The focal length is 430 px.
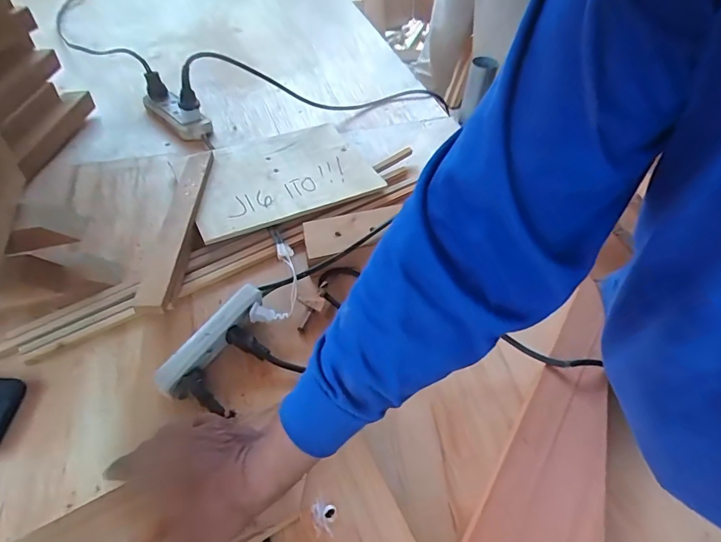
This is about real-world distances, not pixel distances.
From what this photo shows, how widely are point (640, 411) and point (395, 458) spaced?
0.750 feet

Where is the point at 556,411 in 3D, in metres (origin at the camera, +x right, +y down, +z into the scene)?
(0.203, 0.146, 0.445)

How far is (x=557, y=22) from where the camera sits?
0.196 meters

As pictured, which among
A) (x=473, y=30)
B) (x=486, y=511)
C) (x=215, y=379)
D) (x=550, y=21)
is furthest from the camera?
(x=473, y=30)

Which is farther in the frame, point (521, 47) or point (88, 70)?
point (88, 70)

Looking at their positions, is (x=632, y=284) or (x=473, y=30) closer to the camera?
(x=632, y=284)

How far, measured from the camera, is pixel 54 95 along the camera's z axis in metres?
0.710

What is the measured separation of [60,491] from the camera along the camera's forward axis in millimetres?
397

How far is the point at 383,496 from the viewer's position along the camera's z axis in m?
0.384

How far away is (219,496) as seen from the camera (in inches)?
12.52

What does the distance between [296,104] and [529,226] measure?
0.696 metres

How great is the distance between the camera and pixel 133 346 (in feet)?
1.545

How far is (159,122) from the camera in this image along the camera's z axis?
75.7 cm

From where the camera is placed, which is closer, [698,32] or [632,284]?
[698,32]

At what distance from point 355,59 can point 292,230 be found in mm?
588

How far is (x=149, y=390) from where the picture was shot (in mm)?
451

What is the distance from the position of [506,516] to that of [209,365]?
328 millimetres

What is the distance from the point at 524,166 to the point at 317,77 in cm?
81.0

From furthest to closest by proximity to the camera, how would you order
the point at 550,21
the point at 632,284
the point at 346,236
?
the point at 346,236
the point at 632,284
the point at 550,21

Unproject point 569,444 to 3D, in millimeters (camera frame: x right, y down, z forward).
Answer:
(207, 171, 422)

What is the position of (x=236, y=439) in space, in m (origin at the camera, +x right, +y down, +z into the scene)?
(-0.106, 0.144, 0.365)

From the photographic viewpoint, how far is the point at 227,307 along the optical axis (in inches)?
18.76

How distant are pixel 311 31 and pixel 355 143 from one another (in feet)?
1.855
